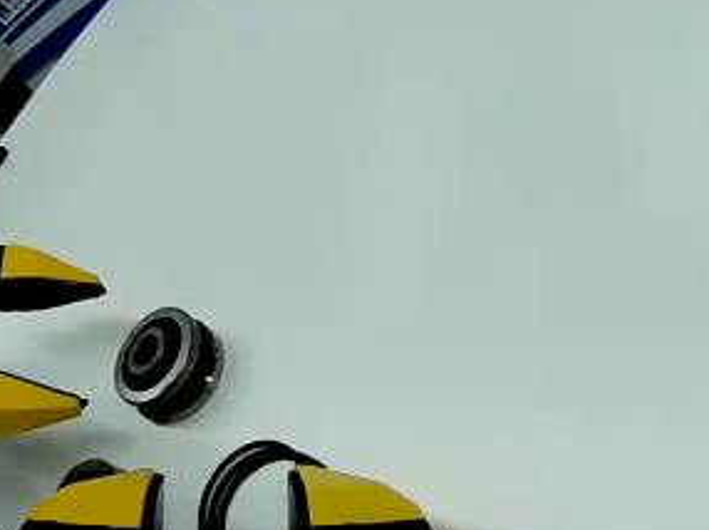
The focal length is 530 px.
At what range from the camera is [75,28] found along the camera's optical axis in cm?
269.5

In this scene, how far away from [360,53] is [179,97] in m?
0.160

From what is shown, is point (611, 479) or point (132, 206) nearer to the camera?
point (611, 479)

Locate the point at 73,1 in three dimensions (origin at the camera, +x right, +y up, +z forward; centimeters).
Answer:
(-159.4, 157.5, 248.9)

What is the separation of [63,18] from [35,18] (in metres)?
0.229

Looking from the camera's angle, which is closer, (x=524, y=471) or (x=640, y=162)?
(x=524, y=471)

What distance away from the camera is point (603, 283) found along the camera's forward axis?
137mm

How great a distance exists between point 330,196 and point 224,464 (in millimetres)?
112

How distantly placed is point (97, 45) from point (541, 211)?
69.4 centimetres

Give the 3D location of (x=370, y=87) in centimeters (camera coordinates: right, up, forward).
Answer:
(1.0, 8.3, 24.1)

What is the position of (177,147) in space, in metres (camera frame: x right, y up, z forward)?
(-0.110, 0.074, 0.310)

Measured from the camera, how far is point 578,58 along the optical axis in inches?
7.27

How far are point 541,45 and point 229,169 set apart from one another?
0.166 metres

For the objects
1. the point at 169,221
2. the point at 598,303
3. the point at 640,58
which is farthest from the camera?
the point at 169,221

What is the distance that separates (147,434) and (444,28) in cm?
22.7

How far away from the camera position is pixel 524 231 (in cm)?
16.0

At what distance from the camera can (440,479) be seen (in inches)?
5.14

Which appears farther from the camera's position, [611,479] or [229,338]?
[229,338]

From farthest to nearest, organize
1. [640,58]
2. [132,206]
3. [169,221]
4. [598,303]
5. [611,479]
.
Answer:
[132,206]
[169,221]
[640,58]
[598,303]
[611,479]

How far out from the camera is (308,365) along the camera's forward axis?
0.563 ft

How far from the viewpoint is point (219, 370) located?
0.611 feet

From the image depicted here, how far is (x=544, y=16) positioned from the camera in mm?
207

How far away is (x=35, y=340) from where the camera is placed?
26.9cm
